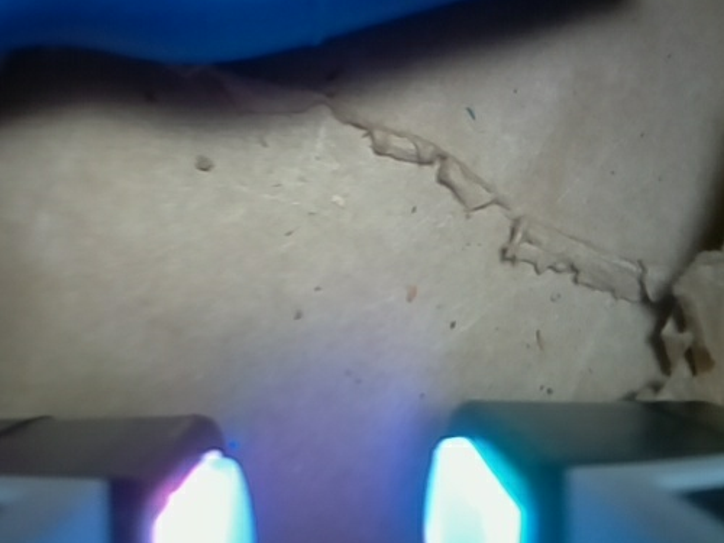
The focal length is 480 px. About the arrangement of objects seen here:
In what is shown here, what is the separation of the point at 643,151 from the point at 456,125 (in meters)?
0.03

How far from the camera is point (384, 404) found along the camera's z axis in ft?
0.22

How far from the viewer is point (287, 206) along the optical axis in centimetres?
6.8

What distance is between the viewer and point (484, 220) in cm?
7.1

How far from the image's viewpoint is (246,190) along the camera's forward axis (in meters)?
0.07

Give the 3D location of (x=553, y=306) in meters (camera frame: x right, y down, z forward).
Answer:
(0.028, 0.005, 0.072)

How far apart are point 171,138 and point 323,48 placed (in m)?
0.03

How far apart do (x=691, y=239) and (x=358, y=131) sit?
0.175ft

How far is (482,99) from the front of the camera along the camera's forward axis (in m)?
0.07

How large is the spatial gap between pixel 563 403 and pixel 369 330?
0.03 m

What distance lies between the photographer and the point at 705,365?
7.1cm

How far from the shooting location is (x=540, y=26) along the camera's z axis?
2.91 inches

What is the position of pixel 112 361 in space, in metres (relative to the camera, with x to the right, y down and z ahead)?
(-0.034, 0.012, 0.062)

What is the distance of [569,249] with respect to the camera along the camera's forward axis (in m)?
0.07

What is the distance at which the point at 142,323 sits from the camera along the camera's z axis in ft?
0.21

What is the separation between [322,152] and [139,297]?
0.03 m

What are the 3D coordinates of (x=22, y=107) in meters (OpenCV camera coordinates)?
(-0.048, -0.023, 0.061)

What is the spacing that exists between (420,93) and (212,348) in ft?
0.16
